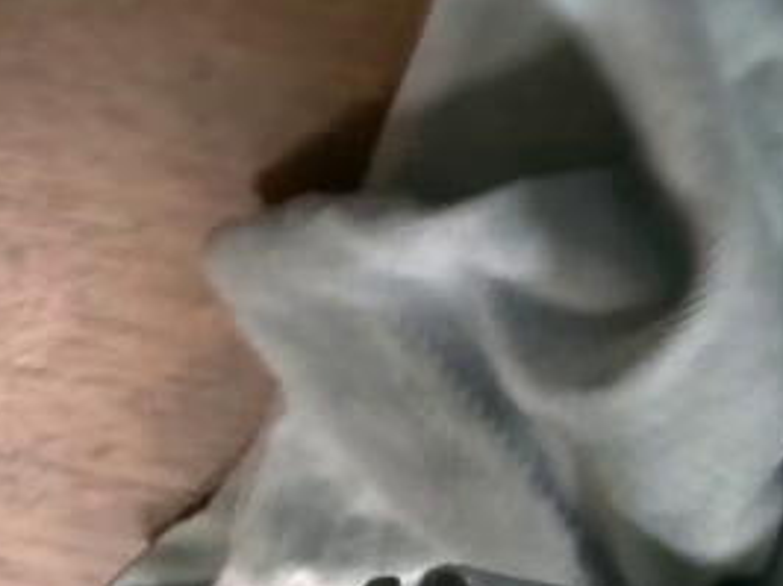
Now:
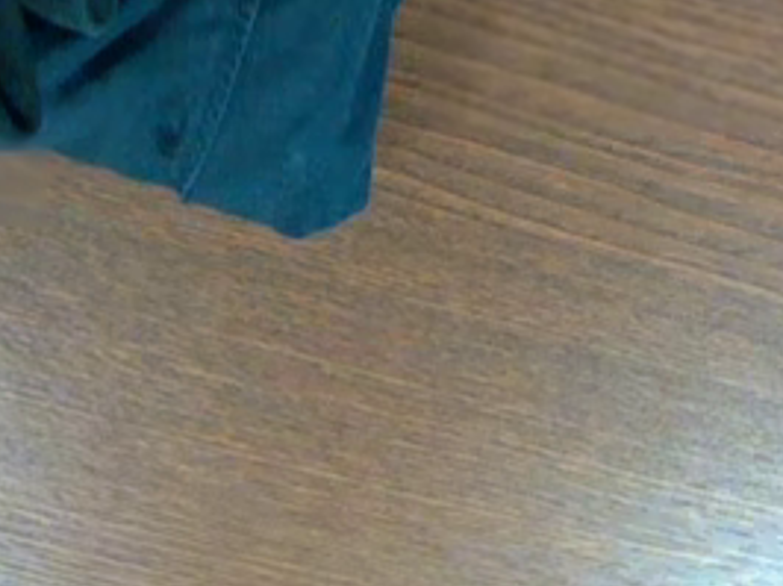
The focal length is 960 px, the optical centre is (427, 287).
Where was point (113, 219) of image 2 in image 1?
out of view
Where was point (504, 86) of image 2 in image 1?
out of view
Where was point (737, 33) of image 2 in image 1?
out of view
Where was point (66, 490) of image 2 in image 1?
out of view
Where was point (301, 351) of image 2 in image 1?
out of view
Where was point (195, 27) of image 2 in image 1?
out of view
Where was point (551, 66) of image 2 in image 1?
out of view
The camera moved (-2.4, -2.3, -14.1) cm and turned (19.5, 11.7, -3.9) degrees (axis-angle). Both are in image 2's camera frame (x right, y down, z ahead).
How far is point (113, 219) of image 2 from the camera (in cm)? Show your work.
In image 1: out of view, so can't triangulate
Estimated depth ≈ 23.1 cm
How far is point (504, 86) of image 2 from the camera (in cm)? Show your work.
In image 1: out of view, so can't triangulate
Estimated depth ≈ 22.1 cm
